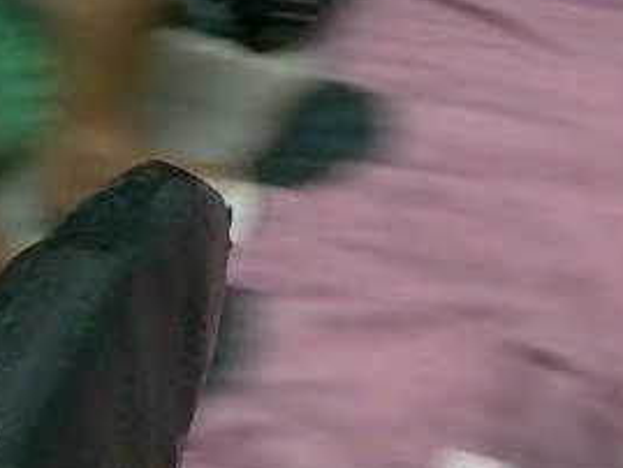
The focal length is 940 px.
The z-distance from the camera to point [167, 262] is 9 cm.
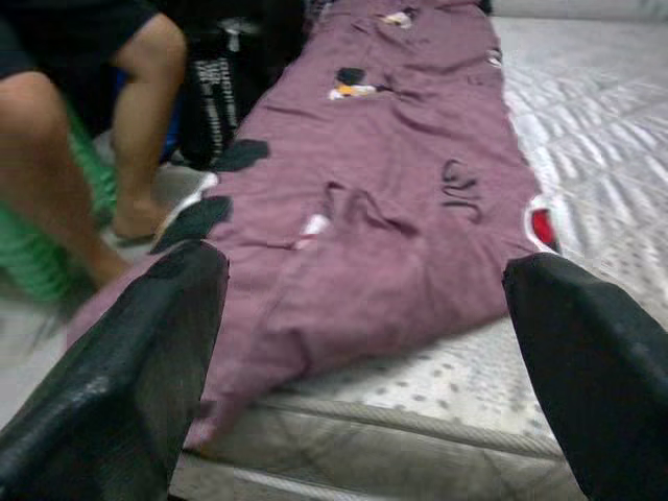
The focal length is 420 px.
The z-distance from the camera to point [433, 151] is 55 cm.
